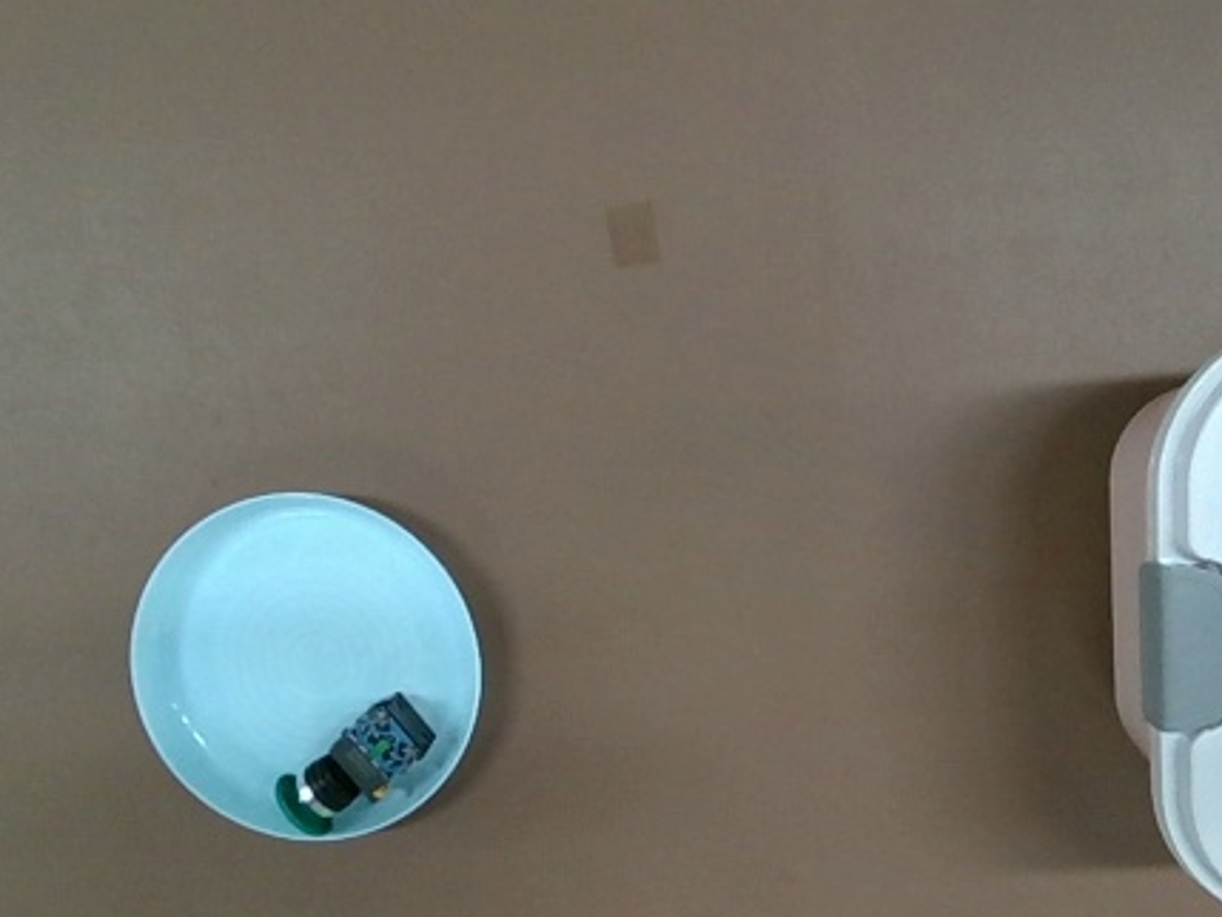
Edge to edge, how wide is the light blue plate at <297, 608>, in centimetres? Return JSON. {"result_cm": 18.5}
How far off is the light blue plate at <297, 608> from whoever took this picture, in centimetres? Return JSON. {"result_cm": 57.8}
